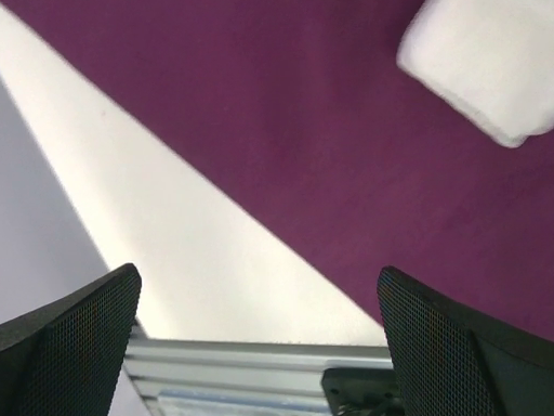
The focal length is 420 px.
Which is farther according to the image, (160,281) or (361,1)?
(160,281)

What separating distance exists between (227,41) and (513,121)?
0.140 meters

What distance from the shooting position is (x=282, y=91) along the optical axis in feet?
0.724

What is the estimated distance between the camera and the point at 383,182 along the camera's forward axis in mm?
229

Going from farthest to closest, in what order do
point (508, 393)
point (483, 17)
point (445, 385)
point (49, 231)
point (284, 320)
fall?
point (49, 231)
point (284, 320)
point (483, 17)
point (445, 385)
point (508, 393)

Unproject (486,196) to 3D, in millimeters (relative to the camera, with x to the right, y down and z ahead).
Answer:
(105, -6, 215)

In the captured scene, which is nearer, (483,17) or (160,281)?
(483,17)

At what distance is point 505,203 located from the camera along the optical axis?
21.4cm

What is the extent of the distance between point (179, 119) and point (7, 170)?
0.553 ft

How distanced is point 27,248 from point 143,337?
13.2cm

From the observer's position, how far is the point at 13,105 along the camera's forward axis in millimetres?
290

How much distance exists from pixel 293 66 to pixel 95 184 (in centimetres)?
17.5

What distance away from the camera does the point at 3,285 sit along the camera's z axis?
313 mm

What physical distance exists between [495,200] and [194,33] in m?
0.176

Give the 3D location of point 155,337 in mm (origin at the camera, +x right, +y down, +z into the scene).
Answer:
(-111, 118, 378)

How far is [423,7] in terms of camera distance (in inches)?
6.87

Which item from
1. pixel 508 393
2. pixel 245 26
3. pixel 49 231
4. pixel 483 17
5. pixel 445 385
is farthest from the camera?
pixel 49 231

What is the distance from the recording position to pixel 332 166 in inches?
9.17

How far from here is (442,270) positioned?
24.5cm

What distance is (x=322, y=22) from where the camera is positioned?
0.198m

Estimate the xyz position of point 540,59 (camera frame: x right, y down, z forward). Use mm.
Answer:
(104, -59, 170)

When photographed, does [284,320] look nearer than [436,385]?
No
